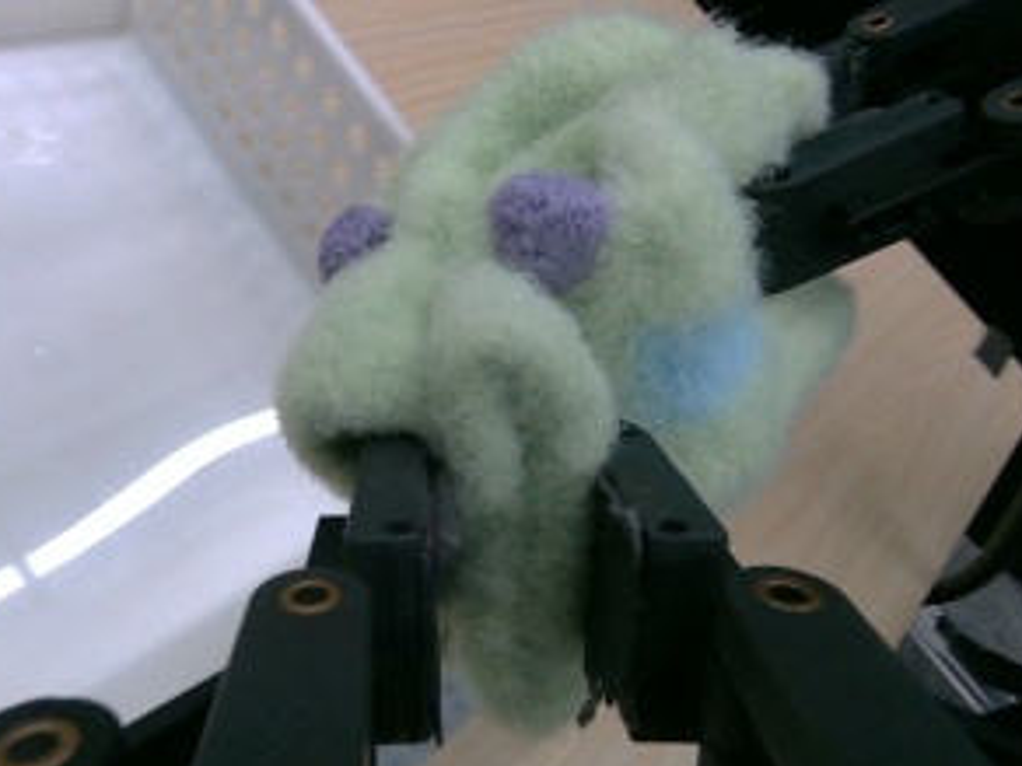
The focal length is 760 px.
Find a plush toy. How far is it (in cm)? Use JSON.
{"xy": [547, 306], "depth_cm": 8.8}
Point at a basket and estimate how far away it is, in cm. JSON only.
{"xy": [26, 187], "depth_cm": 25.7}
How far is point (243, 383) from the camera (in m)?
0.26
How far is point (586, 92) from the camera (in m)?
0.11
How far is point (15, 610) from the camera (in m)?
0.20
